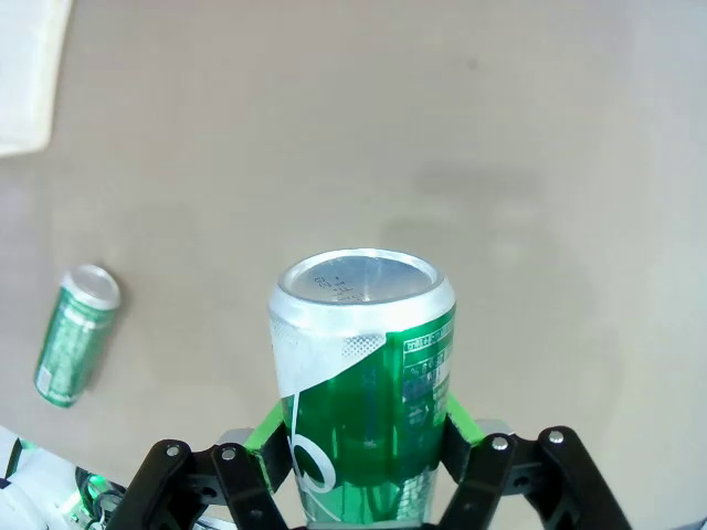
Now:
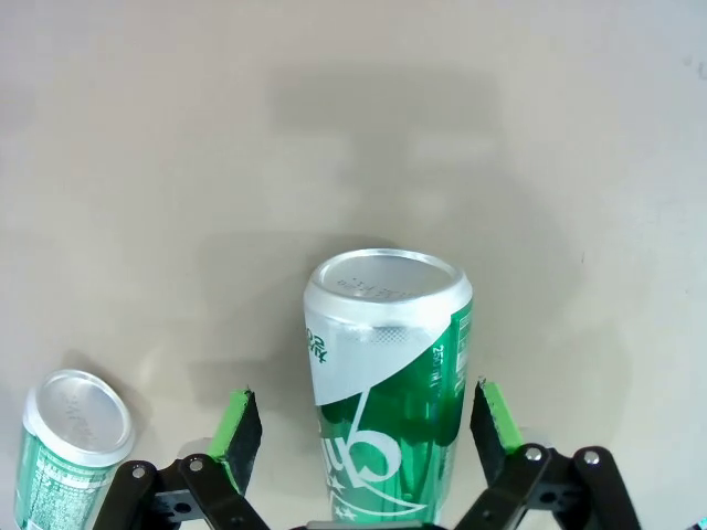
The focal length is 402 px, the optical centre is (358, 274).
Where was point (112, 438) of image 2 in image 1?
[105, 294]
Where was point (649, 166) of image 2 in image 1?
[399, 134]
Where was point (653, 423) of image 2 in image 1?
[471, 344]
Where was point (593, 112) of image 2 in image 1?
[351, 108]
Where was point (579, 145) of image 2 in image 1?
[341, 128]
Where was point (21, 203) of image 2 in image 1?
[87, 171]
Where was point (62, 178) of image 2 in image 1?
[108, 159]
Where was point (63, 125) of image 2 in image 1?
[111, 135]
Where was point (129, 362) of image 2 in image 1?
[125, 253]
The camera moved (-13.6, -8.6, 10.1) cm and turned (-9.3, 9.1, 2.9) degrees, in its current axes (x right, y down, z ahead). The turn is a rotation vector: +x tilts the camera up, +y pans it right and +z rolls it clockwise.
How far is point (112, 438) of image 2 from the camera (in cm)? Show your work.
In image 1: (105, 294)
Lens distortion: too large to triangulate
Depth ≈ 14.1 cm
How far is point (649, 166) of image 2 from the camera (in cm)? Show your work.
In image 1: (399, 134)
Lens distortion: too large to triangulate
Depth ≈ 13.1 cm
